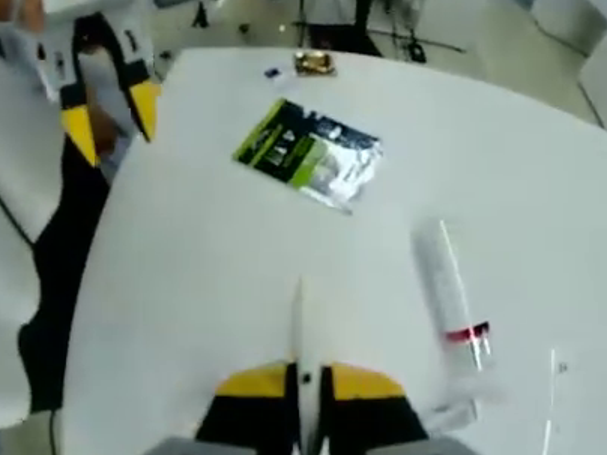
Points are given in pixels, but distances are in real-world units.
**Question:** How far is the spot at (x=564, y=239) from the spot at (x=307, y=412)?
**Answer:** 45.3 cm

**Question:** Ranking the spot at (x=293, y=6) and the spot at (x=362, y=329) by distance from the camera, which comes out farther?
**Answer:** The spot at (x=293, y=6)

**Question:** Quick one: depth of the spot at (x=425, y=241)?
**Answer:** 33.4 cm

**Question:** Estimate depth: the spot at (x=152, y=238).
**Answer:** 32.6 cm

